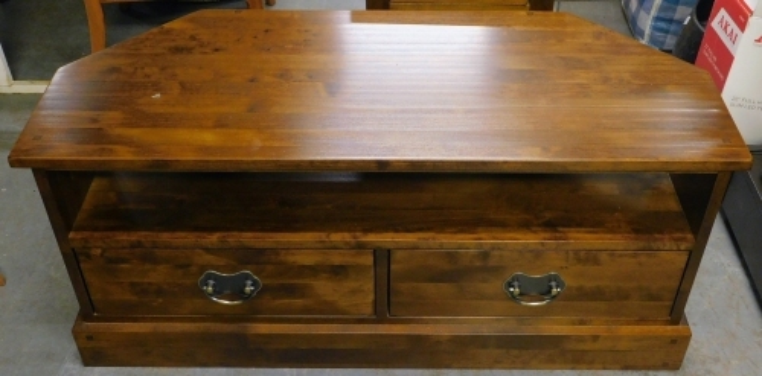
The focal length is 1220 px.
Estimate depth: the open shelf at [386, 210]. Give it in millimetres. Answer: 2061 millimetres
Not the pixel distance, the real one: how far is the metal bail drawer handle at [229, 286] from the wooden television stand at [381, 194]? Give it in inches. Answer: 12.0 inches
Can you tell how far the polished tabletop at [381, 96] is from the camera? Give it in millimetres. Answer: 2012 millimetres
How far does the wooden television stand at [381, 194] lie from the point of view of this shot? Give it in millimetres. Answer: 2100 millimetres
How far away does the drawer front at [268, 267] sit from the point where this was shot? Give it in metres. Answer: 2.046 metres
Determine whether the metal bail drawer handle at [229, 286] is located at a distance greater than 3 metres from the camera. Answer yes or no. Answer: no
